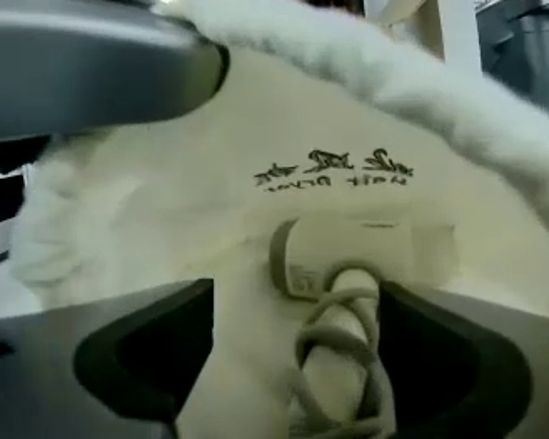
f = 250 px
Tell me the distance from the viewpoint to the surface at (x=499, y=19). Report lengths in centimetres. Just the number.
39.3
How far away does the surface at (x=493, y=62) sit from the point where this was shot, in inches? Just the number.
19.0
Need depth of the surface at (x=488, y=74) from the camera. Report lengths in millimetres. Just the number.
515
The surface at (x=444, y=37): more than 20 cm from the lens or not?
yes
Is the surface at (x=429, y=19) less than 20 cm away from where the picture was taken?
no
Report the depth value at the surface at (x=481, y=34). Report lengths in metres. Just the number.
0.466
